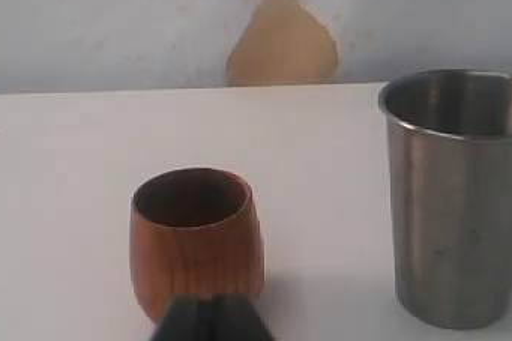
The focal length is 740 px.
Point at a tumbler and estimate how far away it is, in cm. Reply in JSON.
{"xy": [469, 196], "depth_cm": 35.7}
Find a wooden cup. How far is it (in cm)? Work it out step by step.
Pixel: (194, 239)
Edge pixels: (129, 254), (258, 227)
Size in pixels = sqrt((258 - 129)^2 + (254 - 227)^2) = 132 px
Actual size ≈ 7.3 cm
Depth = focal length * actual size / size in pixels = 740 * 7.3 / 132 = 40.9 cm
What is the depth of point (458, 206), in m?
0.362
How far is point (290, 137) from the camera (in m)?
0.653
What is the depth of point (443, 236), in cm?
37.5
